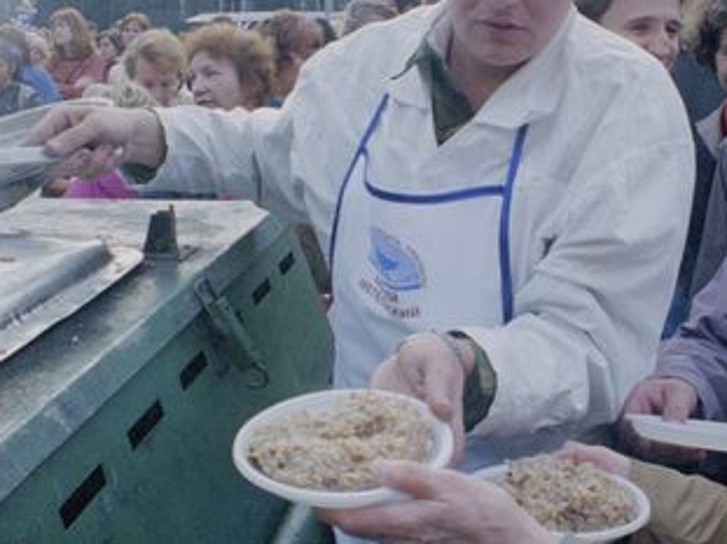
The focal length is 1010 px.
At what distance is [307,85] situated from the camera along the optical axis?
106 inches

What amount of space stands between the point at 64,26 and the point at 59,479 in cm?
915

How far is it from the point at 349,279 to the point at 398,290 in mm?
195

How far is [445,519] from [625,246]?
30.3 inches

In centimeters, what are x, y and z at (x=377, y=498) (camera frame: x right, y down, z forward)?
(2, 36, 165)

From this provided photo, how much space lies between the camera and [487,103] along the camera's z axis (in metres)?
2.29

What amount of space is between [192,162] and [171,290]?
2.26 feet

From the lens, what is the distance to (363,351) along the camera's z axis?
101 inches

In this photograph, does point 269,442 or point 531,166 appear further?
point 531,166

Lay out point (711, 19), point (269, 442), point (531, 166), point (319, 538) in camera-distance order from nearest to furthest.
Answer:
1. point (269, 442)
2. point (531, 166)
3. point (319, 538)
4. point (711, 19)

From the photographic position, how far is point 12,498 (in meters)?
1.58

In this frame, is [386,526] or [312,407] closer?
[386,526]

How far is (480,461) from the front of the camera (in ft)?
7.79

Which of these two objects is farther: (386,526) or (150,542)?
(150,542)

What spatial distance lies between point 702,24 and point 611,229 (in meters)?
2.40

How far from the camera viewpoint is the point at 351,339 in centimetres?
258

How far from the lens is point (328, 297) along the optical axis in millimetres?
4729

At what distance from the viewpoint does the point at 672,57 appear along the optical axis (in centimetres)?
421

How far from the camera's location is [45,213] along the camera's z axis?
3010mm

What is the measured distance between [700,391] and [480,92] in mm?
896

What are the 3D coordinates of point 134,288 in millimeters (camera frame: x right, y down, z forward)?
(-516, 35, 2330)

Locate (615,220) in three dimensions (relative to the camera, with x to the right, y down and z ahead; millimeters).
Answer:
(540, -110, 2126)

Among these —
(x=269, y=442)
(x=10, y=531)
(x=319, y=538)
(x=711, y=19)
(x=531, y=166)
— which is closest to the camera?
(x=10, y=531)
